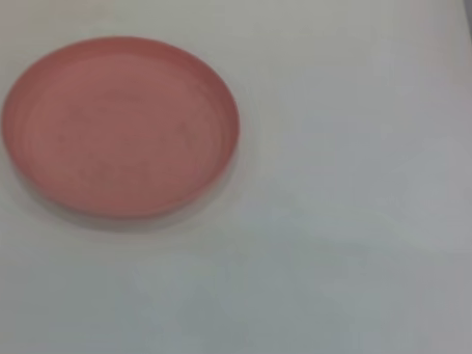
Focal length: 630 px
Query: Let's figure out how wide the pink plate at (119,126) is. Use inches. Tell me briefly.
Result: Approximately 8.1 inches.
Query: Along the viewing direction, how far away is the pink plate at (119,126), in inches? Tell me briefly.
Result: 22.1 inches.
